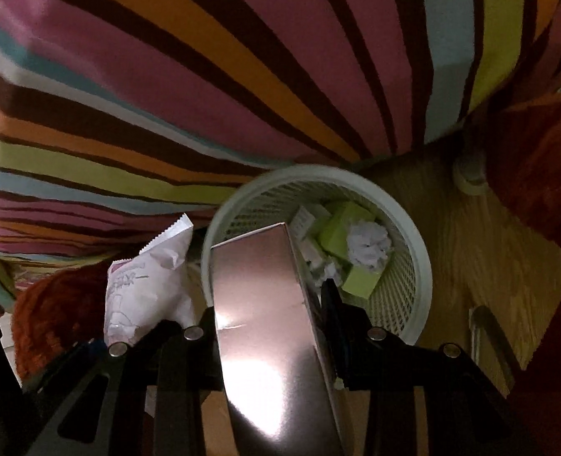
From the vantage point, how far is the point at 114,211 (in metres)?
0.207

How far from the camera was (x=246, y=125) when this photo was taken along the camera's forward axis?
0.456 ft

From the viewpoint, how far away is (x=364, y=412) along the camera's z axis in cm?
46.6

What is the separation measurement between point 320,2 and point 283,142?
0.111 metres

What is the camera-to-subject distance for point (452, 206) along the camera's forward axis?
1.218 feet

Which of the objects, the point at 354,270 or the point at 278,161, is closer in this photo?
the point at 278,161

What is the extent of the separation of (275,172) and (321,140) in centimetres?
6.6

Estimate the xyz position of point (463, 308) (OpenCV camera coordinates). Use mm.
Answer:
(344, 156, 372)

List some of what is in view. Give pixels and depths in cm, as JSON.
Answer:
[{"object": "packet", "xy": [147, 282], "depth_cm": 13.3}, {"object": "wooden floor", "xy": [488, 248], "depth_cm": 34.7}, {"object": "shiny rose-gold box", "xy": [273, 343], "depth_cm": 6.7}]

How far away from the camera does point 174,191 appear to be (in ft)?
0.671

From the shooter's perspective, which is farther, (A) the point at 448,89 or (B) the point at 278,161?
(B) the point at 278,161

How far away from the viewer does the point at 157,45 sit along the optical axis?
6.8 centimetres

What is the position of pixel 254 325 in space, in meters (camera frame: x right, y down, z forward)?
(-0.008, 0.029, 0.071)

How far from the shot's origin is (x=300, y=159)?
21.5 cm

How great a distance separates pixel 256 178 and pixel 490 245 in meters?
0.424

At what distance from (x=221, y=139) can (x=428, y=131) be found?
0.188m

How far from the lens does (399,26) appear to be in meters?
0.075

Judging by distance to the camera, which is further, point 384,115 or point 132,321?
point 384,115
